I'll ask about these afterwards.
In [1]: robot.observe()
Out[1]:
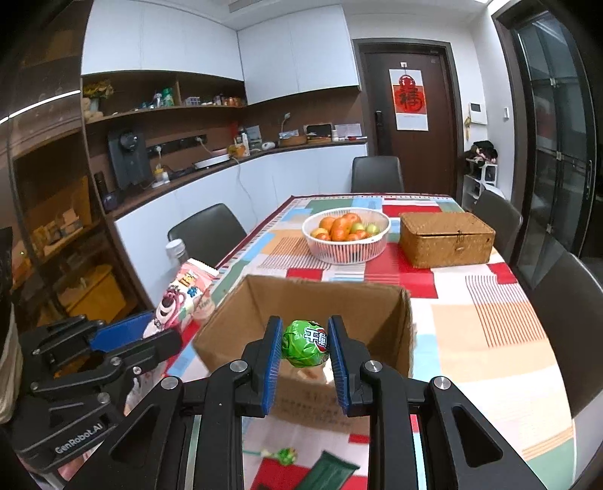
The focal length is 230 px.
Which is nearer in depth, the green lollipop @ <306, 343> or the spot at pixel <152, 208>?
The green lollipop @ <306, 343> is closer.
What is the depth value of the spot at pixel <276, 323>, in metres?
It's 0.106 m away.
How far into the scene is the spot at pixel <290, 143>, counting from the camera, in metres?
I'd say 1.971 m.
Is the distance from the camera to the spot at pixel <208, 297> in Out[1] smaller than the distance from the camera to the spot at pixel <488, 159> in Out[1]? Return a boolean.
True
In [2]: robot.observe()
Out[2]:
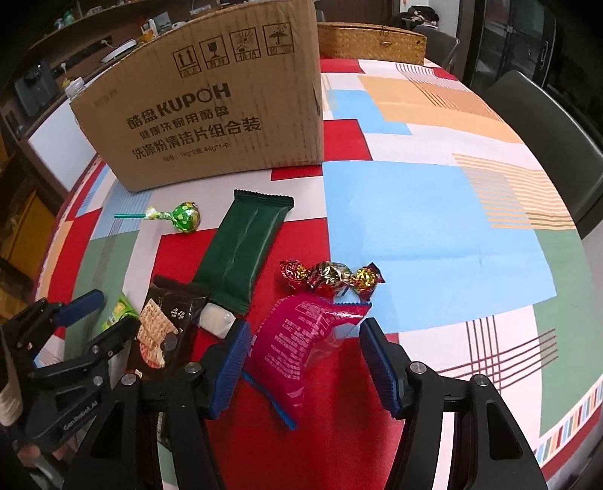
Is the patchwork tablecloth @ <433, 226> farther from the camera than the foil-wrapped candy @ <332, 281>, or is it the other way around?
The more distant is the patchwork tablecloth.
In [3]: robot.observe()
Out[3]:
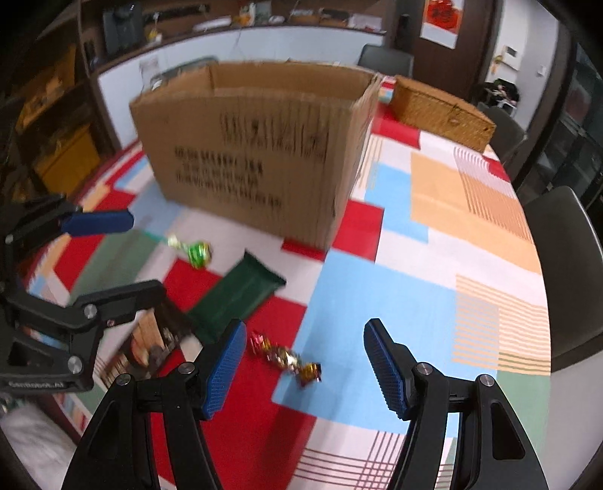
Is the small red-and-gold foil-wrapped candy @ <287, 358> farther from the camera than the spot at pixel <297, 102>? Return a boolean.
True
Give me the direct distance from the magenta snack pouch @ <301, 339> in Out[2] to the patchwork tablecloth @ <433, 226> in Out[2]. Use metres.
Around 0.135 m, point to point.
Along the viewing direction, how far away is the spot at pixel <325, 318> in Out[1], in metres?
0.332 m or so.
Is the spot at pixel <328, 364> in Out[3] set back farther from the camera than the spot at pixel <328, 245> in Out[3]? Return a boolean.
False
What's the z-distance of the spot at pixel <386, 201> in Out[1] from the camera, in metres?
Estimated at 1.022 m.
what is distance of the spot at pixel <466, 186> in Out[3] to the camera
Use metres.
Around 0.323 m.
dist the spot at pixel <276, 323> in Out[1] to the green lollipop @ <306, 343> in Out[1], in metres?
They're about 0.017 m apart.
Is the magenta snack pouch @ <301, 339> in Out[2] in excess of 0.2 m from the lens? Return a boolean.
False
